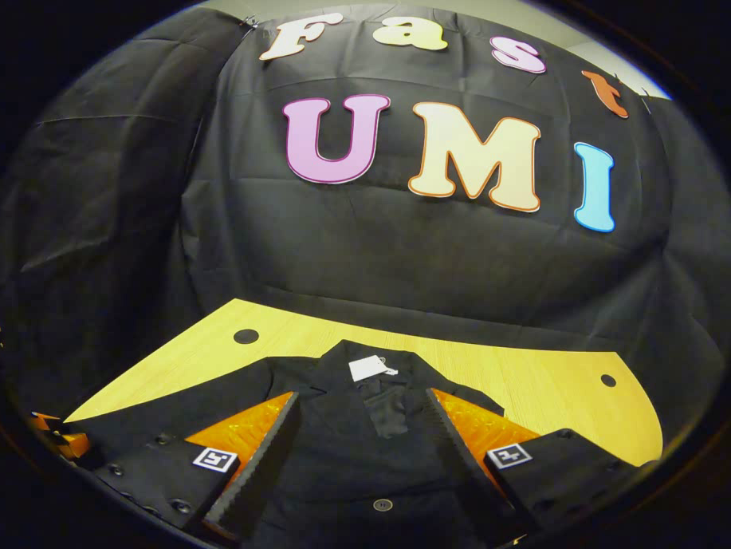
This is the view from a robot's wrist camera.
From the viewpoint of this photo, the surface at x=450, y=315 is 0.725 metres away.
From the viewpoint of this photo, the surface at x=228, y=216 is 0.755 metres away.
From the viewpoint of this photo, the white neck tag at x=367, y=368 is 0.423 metres away.
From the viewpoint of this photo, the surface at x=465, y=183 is 0.595 metres away.
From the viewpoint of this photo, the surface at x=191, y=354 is 0.394 metres away.
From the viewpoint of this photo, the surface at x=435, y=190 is 0.618 metres away.
